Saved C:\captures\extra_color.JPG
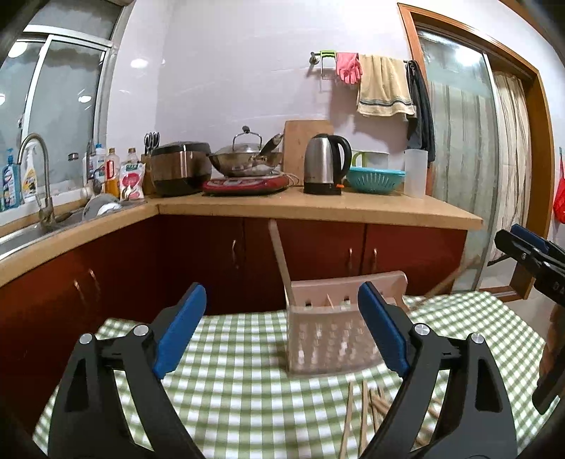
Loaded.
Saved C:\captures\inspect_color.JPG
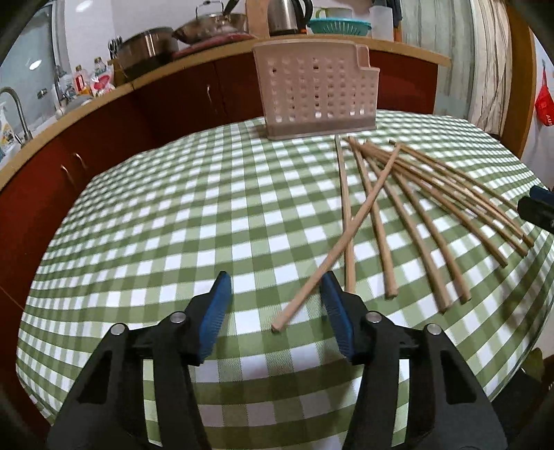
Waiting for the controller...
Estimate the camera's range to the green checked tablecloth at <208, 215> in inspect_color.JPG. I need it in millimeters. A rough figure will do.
192 millimeters
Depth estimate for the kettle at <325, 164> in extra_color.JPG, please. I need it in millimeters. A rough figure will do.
754 millimeters
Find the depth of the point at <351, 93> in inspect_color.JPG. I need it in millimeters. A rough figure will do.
252 millimeters
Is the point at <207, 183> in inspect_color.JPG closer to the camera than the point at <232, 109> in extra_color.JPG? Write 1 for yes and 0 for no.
1
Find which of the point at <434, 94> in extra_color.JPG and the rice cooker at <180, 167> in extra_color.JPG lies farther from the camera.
The point at <434, 94> in extra_color.JPG
